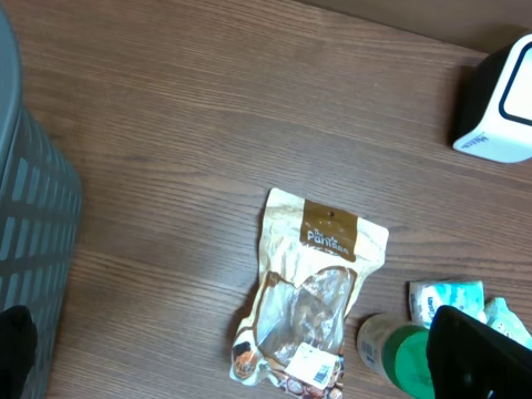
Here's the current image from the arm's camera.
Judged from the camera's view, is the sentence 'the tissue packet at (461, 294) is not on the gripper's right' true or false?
False
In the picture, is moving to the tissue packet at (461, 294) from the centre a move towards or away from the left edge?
Away from
